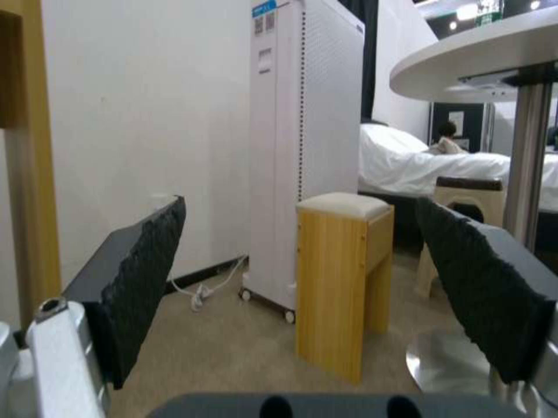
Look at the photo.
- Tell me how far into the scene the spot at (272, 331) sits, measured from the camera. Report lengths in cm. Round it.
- Approximately 117cm.
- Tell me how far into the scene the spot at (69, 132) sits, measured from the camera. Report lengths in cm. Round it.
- Approximately 109cm.
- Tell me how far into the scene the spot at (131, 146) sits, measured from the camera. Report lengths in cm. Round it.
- Approximately 127cm.
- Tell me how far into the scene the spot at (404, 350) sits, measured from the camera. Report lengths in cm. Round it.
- Approximately 106cm.
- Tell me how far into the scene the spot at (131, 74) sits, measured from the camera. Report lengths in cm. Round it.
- Approximately 124cm.
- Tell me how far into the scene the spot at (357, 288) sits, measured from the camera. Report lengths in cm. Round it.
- Approximately 88cm.
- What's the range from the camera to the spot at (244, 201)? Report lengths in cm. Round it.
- Approximately 182cm.
